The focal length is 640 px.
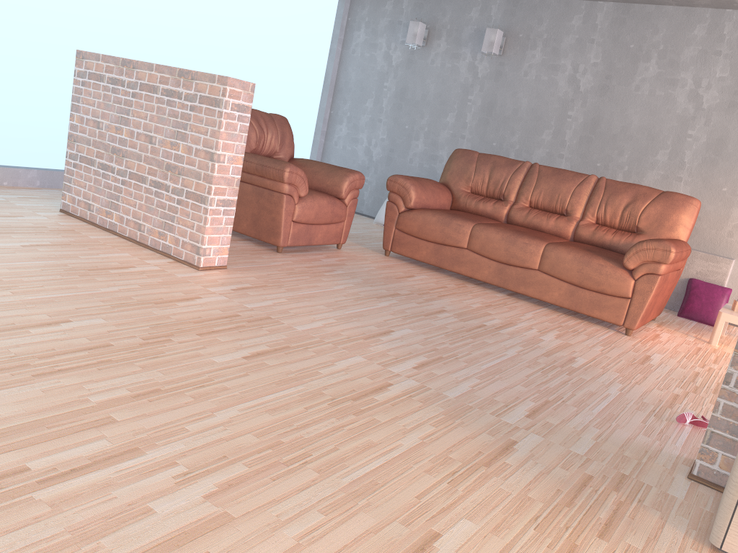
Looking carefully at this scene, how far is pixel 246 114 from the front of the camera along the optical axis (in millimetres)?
3510

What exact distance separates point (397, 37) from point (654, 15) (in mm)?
2607

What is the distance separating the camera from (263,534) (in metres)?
1.46

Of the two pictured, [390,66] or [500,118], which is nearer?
[500,118]

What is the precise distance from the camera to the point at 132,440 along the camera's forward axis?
5.67 feet

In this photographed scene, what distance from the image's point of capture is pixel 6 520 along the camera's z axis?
133 cm

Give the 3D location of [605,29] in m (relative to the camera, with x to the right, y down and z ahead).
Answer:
(2.12, -2.21, 5.73)

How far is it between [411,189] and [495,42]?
216 cm

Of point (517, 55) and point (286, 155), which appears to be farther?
point (517, 55)

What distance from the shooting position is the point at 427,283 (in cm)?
447

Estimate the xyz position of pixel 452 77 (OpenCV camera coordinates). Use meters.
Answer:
(0.86, -2.06, 6.60)

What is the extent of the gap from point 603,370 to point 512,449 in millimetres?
1341

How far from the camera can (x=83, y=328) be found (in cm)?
241

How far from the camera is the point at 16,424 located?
66.4 inches

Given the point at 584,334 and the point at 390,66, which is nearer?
the point at 584,334

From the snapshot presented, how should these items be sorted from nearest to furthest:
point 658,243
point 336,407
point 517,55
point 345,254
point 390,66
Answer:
point 336,407
point 658,243
point 345,254
point 517,55
point 390,66

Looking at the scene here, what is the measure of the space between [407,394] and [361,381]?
184mm

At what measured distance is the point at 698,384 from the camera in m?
3.39

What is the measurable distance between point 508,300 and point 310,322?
6.19 feet

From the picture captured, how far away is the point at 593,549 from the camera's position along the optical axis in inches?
65.8

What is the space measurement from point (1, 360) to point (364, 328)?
1.59 meters

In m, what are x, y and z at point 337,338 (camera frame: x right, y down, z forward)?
(-0.14, 0.28, 2.91)

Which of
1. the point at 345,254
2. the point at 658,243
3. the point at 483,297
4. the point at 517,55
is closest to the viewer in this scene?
the point at 658,243
